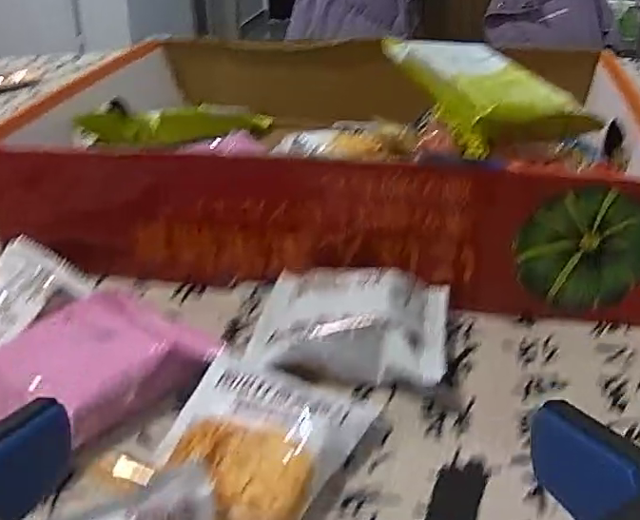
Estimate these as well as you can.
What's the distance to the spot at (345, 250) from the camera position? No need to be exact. 0.30 m
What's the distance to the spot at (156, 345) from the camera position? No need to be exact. 0.26 m
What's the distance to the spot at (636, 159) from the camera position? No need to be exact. 0.32 m
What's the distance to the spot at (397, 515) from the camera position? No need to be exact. 0.21 m
